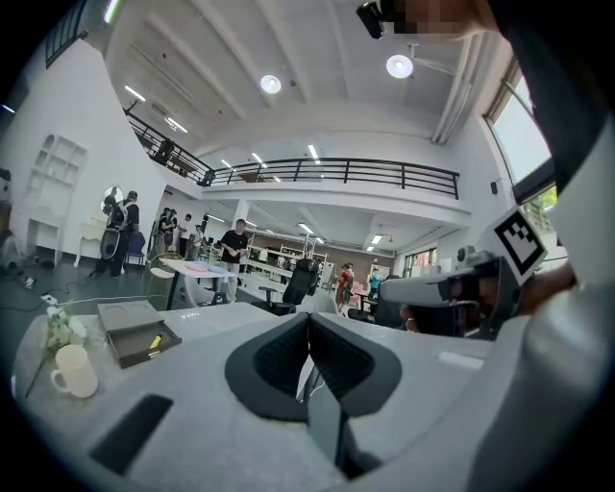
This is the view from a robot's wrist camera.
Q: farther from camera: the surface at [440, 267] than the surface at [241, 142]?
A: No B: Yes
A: A
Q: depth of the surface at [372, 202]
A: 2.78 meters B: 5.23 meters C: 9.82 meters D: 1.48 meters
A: A
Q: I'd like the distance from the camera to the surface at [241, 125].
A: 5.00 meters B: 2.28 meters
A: A
